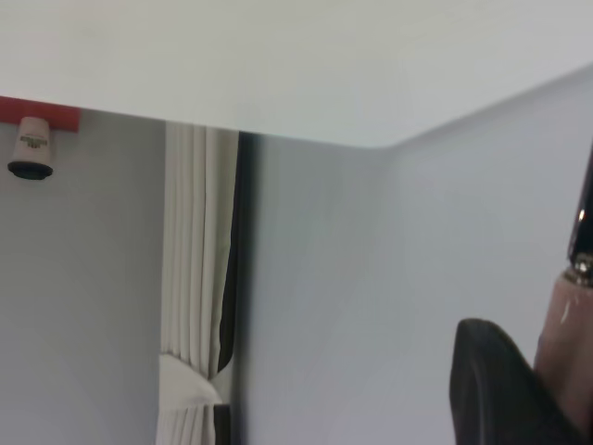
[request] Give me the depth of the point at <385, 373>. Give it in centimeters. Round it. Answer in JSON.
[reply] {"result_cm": 66}
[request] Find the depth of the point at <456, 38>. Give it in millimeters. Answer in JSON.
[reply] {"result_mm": 401}
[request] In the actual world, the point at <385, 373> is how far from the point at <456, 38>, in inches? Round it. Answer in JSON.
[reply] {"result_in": 16}
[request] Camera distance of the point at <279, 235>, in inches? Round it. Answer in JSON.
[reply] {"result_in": 39}
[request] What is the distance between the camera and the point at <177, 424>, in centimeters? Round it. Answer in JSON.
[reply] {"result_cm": 106}
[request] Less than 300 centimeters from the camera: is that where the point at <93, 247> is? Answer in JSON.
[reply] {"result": true}
